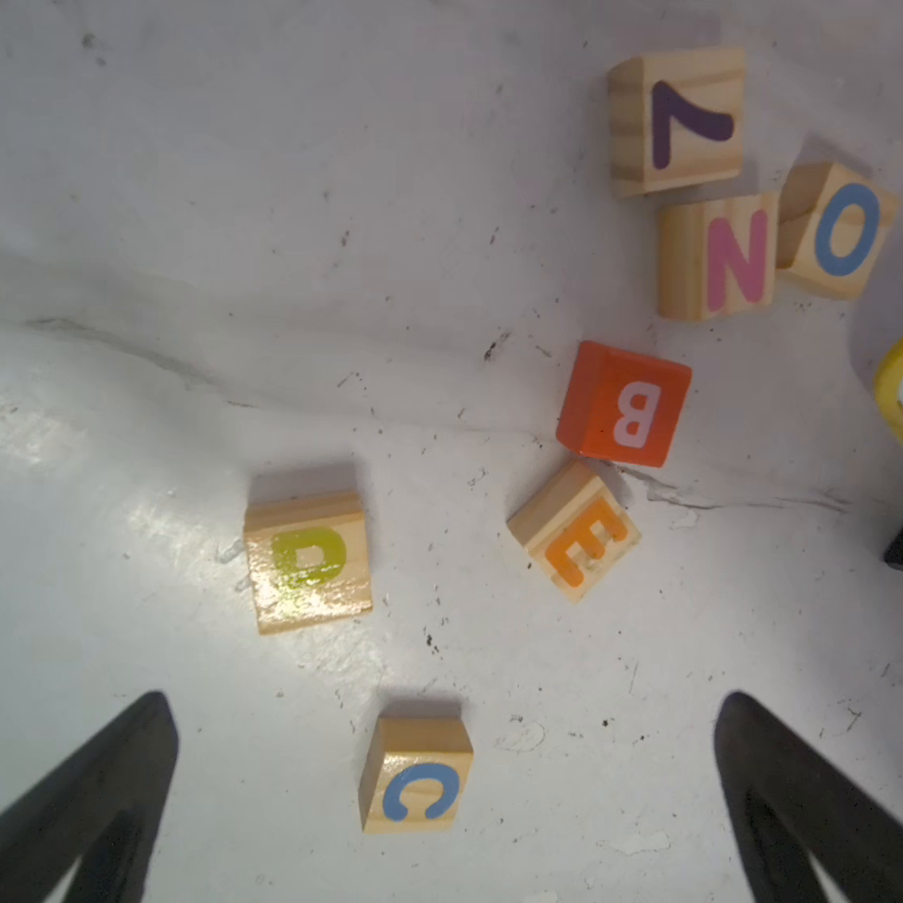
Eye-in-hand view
How wide is the block at pixel 674,93 from the gripper's point of view? (Unit: cm) A rough figure will do. Leave out the unit. 3
distance from camera to the block at pixel 674,93? (Unit: cm) A rough figure will do. Leave out the unit. 13
